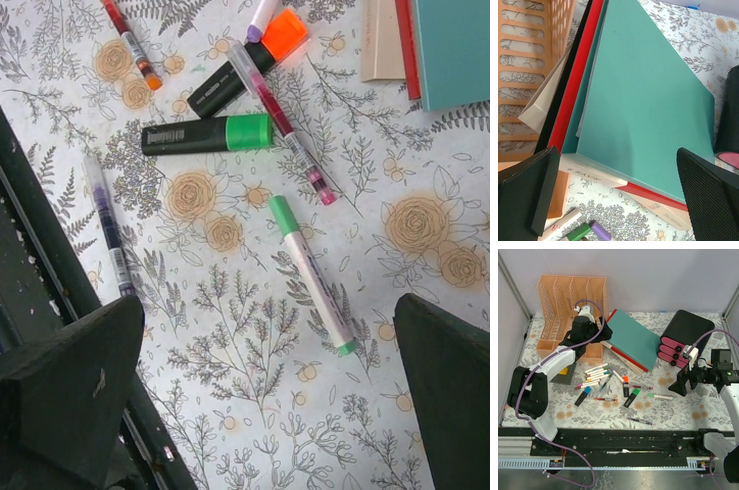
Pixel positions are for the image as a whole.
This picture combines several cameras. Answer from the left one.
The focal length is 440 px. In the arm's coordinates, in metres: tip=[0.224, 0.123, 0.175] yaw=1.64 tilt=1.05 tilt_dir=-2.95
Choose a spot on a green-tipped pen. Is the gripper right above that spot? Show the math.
Green-tipped pen: pixel (309, 273)
Spot straight below the gripper: (322, 314)
Error right in the image ≈ -0.008 m
Error up in the image ≈ 0.028 m
Image right, in the arm's axes = (cos(yaw), sin(yaw)) = (cos(1.64), sin(1.64)) = (-0.069, 0.998)
Image up, in the arm's axes = (-sin(yaw), cos(yaw)) = (-0.998, -0.069)
Move = error right × image right + error up × image up = -0.008 × (-0.069, 0.998) + 0.028 × (-0.998, -0.069) = (-0.027, -0.010) m
New position = tip + move = (0.224, 0.123) + (-0.027, -0.010) = (0.197, 0.113) m
Distance to move = √((-0.027)² + (-0.010)²) = 0.029 m
Lined up (within 0.02 m)? 0.029 ≥ 0.02, so no
